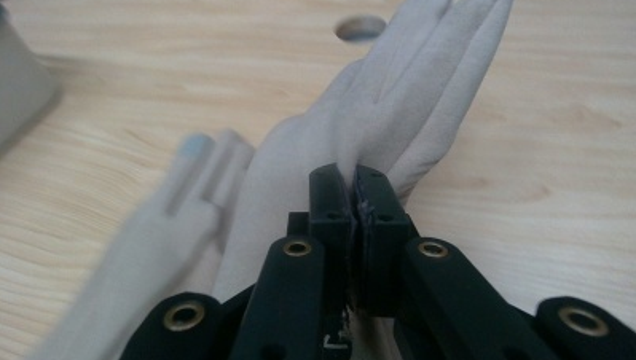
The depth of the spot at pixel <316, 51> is 31.6cm.
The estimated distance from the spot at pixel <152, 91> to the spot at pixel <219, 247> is 19.3cm.
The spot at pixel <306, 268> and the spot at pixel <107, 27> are 46.1cm apart.
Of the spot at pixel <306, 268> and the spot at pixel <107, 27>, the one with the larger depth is the spot at pixel <107, 27>.
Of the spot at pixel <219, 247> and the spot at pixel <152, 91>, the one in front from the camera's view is the spot at pixel <219, 247>.
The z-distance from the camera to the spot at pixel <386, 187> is 9.1cm.
